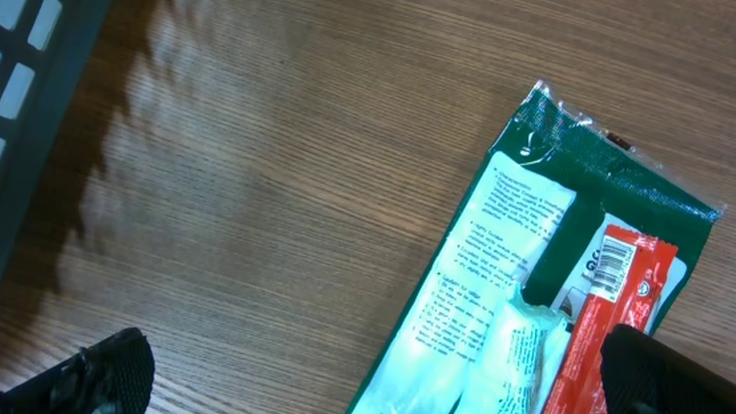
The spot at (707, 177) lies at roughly 25.4 cm from the camera.
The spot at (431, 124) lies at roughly 25.8 cm from the camera.
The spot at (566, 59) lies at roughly 26.1 cm from the camera.
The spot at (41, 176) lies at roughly 25.7 cm from the camera.
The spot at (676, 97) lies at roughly 25.8 cm from the camera.
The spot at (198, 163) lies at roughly 25.7 cm from the camera.
